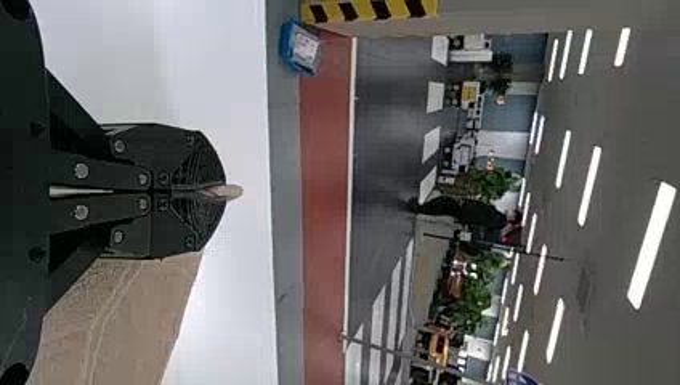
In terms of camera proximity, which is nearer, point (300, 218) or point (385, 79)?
point (300, 218)

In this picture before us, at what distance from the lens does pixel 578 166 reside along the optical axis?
626.0 centimetres

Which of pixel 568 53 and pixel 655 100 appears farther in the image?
pixel 568 53

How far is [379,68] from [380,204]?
163.5 centimetres

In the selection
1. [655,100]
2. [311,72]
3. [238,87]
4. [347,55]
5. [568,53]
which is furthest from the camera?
[568,53]

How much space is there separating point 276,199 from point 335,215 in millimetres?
1007

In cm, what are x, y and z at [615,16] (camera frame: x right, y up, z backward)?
(142.3, 90.2, -178.0)

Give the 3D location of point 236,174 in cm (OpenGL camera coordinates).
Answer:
(-15.2, 2.5, -51.1)

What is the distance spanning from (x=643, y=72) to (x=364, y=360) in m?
4.88

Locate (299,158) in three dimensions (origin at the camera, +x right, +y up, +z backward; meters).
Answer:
(-0.276, 0.223, -2.348)

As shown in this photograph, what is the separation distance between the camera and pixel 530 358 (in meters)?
7.84

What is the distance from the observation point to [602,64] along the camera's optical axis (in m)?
5.70

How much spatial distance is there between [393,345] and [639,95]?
5.08m

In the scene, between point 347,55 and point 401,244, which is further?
point 401,244

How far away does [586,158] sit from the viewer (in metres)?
5.81

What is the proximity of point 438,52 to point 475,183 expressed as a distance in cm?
380.1

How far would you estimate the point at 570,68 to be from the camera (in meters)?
8.19

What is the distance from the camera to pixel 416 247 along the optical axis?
6876 millimetres

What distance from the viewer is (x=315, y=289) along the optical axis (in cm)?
289.0

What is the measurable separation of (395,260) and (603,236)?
282.2cm

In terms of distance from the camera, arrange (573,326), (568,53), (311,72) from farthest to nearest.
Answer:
(568,53) → (573,326) → (311,72)

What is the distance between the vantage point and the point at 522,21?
1.93 m

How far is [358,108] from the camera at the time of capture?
3.23 meters
